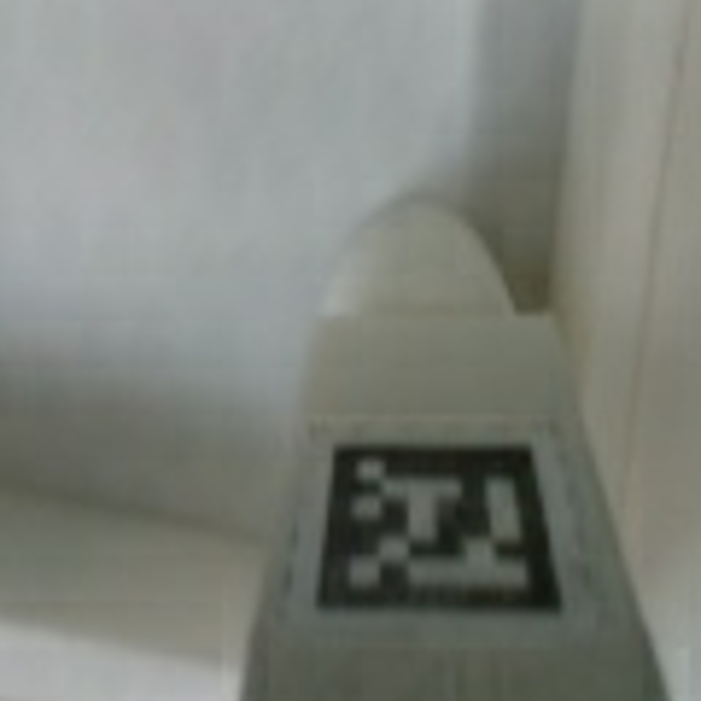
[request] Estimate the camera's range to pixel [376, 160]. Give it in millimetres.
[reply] 140 mm
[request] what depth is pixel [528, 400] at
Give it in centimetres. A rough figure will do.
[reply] 9 cm
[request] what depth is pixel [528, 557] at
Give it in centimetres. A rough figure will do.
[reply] 7 cm
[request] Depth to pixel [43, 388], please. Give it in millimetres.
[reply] 147 mm
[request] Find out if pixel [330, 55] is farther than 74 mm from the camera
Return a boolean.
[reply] True
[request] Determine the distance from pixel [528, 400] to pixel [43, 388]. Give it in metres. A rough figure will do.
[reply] 0.09 m
